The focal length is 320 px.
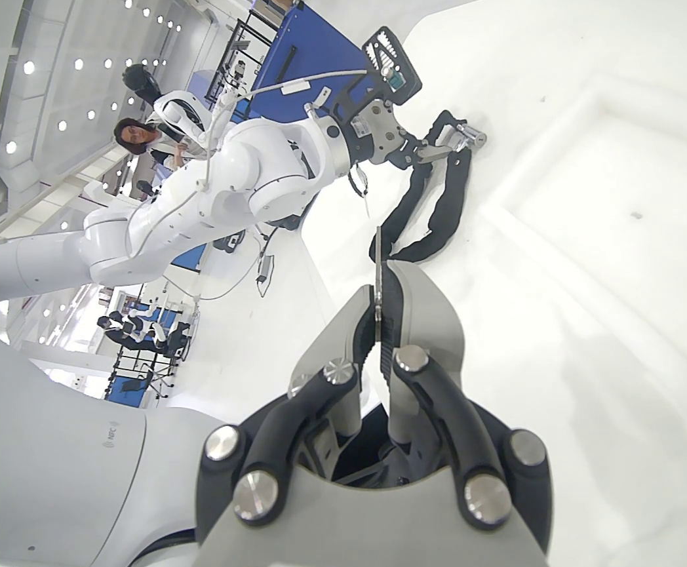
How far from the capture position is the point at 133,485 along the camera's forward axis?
0.382m

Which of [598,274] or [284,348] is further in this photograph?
[284,348]

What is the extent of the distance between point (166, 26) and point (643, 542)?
7.738 meters

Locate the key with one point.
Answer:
[379, 246]

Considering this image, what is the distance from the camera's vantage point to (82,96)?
186.47 inches

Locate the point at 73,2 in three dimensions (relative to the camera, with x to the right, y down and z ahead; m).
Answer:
(-3.596, -3.718, 3.864)

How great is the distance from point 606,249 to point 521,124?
0.664 feet

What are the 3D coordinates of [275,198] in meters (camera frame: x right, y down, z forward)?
(-0.071, -0.092, 0.346)

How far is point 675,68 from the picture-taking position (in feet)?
0.777

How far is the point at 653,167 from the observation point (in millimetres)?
233

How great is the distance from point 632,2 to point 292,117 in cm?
114.1

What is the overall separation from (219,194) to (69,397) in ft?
1.162

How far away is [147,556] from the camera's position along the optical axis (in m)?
0.364

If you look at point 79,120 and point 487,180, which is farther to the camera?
point 79,120

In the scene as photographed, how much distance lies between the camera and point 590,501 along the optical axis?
0.198 metres

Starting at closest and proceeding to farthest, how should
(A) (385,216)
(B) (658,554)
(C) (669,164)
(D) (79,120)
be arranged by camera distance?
(B) (658,554)
(C) (669,164)
(A) (385,216)
(D) (79,120)

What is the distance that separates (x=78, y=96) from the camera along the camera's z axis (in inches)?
183.61

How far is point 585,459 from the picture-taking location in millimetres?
209
